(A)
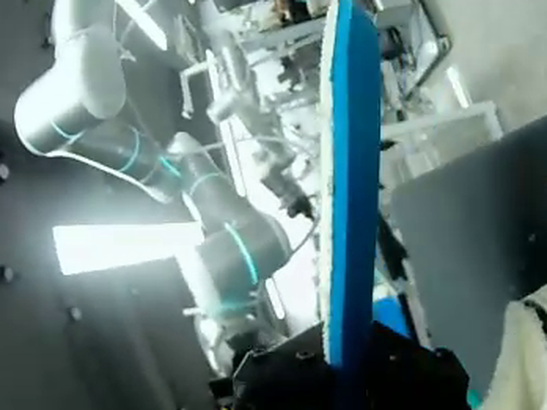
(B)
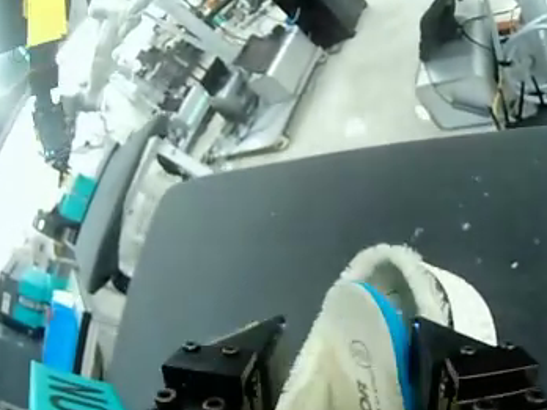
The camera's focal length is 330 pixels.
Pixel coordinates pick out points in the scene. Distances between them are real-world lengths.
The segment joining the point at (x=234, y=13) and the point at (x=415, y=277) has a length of 4.11m.
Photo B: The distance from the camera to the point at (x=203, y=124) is 3.07m.
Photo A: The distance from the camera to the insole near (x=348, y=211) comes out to 0.07m.
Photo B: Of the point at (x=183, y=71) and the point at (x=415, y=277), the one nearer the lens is the point at (x=415, y=277).
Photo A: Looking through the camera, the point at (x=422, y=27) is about 1.50m away.
